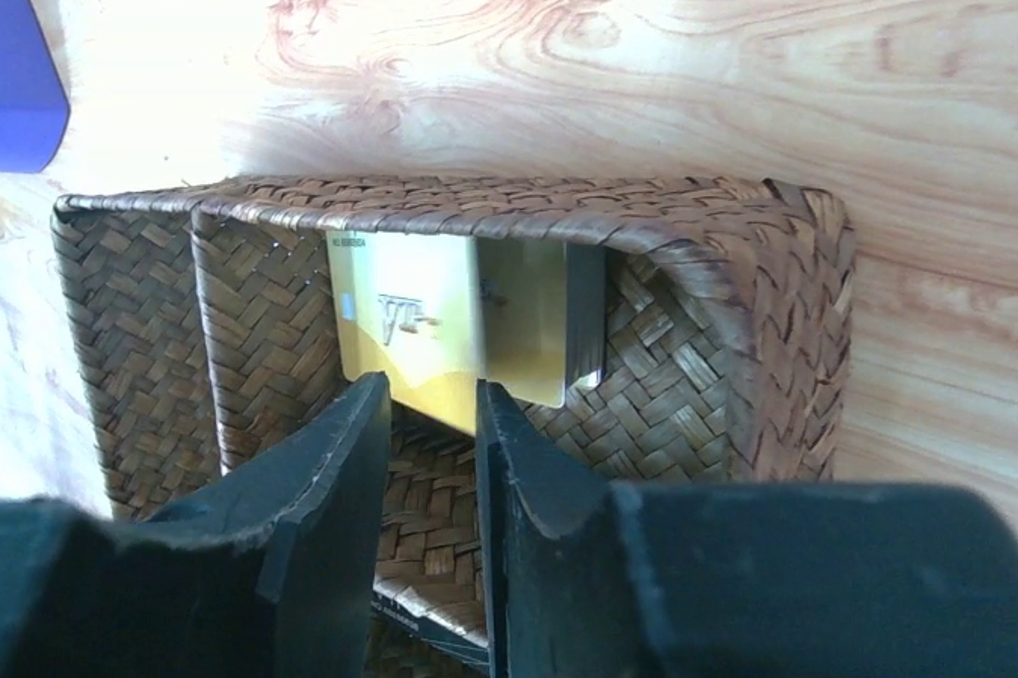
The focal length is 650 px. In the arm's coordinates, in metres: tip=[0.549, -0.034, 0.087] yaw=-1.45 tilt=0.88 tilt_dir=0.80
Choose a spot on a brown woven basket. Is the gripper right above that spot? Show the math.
Brown woven basket: pixel (251, 345)
Where the gripper would land: (509, 355)
Gap right in the image ≈ -0.078 m
Gap up in the image ≈ -0.005 m
Image right, in the arm's axes = (cos(yaw), sin(yaw)) = (cos(-1.45), sin(-1.45)) = (0.121, -0.993)
Image up, in the arm's axes = (-sin(yaw), cos(yaw)) = (0.993, 0.121)
Move = gap right × image right + gap up × image up = -0.078 × (0.121, -0.993) + (-0.005) × (0.993, 0.121) = (-0.014, 0.077) m
New position = tip + move = (0.549, -0.034) + (-0.014, 0.077) = (0.535, 0.043) m
Length of the move = √((-0.014)² + 0.077²) = 0.078 m
Lined up (within 0.02 m)? 0.078 ≥ 0.02, so no
